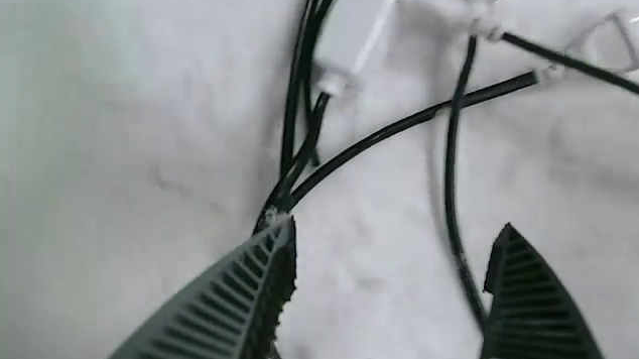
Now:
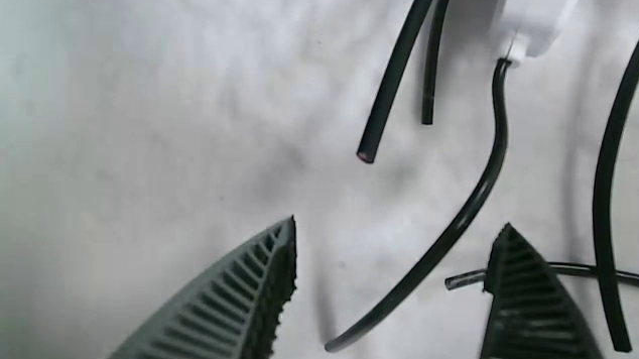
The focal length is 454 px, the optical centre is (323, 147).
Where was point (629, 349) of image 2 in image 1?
hidden
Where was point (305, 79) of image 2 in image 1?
[210, 150]
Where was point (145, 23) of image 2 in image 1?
[74, 130]
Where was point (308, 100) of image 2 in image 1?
[215, 166]
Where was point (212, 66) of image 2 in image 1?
[133, 154]
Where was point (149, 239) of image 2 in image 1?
[106, 306]
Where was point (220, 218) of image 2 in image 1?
[161, 277]
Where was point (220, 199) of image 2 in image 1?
[158, 261]
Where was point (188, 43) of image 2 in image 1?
[111, 139]
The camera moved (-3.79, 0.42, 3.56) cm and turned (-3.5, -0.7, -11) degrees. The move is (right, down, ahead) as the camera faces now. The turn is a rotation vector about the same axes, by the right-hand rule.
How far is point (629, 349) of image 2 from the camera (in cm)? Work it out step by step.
Match in image 1: hidden, so can't triangulate
Depth: about 14.7 cm
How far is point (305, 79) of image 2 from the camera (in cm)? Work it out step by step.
Match in image 1: (210, 150)
Lens distortion: small
Without the rotation = (210, 150) rotated by (3.5, 0.7, 11) degrees = (220, 101)
Shift in x = 220 - 305 = -85 px
Pixels from centre = 220 - 323 = -103 px
Depth = (focal length * move right - pixels from centre * move ahead) / shift = (454 * (-3.79) - (-103) * 3.56) / (-85) = (-1720.66 - (-366.68)) / (-85) = -1353.98 / (-85) = 15.9 cm
